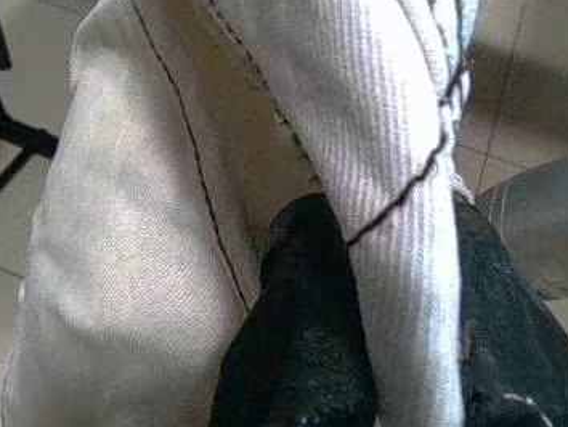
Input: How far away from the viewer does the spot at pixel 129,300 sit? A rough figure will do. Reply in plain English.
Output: Approximately 5 inches.
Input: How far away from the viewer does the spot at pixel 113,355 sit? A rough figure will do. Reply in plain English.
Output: Approximately 4 inches.
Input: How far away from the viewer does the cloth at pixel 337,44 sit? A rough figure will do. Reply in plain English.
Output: Approximately 2 inches.
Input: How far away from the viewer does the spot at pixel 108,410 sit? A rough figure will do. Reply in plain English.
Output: Approximately 4 inches.
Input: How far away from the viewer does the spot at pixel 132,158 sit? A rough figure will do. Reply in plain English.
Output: Approximately 5 inches.
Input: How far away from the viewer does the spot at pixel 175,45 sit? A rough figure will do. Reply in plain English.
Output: Approximately 4 inches.
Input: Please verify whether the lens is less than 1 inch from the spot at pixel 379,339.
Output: no
